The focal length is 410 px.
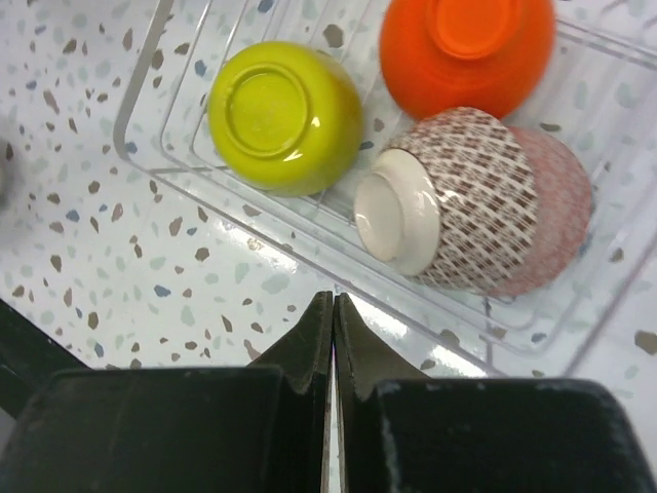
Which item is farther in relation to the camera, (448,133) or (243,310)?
(243,310)

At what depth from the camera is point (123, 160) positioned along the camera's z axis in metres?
0.40

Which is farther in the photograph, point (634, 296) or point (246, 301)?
point (246, 301)

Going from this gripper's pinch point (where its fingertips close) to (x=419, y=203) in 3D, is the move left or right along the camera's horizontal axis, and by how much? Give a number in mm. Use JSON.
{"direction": "right", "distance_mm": 45}

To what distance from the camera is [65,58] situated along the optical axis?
16.38 inches

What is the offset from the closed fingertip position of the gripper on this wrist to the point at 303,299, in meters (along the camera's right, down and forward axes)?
(-0.028, 0.023, 0.207)

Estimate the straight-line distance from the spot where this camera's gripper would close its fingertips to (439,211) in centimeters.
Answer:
9.3

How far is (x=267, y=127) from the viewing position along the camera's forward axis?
0.26 meters

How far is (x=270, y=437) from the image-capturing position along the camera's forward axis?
36 millimetres

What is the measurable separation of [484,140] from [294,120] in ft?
0.38

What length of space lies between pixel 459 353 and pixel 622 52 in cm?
24.4

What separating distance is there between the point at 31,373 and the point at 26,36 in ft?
1.22

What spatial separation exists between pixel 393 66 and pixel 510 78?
0.07 meters

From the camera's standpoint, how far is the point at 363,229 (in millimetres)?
246

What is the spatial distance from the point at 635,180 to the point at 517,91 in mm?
113

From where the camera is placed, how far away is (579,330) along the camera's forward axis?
294 mm

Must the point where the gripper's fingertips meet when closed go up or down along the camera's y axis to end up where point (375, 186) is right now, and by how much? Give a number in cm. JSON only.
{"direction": "up", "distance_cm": 5.6}

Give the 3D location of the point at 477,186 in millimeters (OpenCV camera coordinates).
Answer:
(74, -35, 211)

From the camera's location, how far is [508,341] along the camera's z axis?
30.9 cm

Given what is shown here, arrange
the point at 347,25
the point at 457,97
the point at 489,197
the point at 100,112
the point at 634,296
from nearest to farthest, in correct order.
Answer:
the point at 489,197
the point at 457,97
the point at 634,296
the point at 347,25
the point at 100,112

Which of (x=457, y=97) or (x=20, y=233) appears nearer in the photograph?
(x=457, y=97)

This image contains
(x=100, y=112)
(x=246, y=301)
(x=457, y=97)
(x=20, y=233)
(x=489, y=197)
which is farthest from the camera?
(x=20, y=233)

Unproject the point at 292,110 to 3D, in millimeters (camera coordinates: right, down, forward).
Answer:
(-28, -90, 255)

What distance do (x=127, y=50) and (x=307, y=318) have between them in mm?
406

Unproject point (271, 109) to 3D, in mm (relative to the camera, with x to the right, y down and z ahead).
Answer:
(-42, -92, 258)

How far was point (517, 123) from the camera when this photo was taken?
0.30m

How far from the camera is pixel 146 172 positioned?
39.6cm
